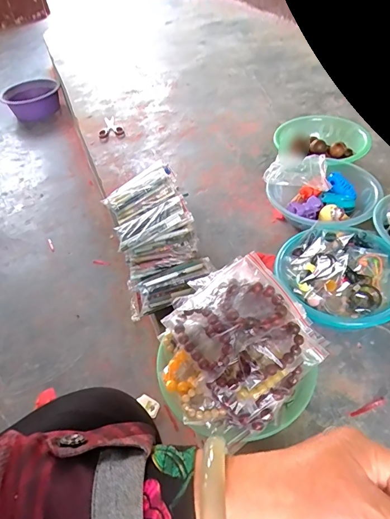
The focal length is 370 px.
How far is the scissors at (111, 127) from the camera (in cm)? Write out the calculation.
Edges: (98, 134), (125, 134)
Physical size across the line of sight ≈ 8.9 cm
Size in the image = 125 - 98 = 27 px
Distance = focal length · physical size / size in the image = 370 · 8.9 / 27 = 122.0 cm
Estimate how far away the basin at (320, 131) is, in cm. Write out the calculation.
Edges: (276, 129), (371, 147)
Physical size across the line of sight ≈ 25.3 cm
Size in the image = √((371 - 276)² + (147 - 129)²) = 97 px
Distance = focal length · physical size / size in the image = 370 · 25.3 / 97 = 96.5 cm
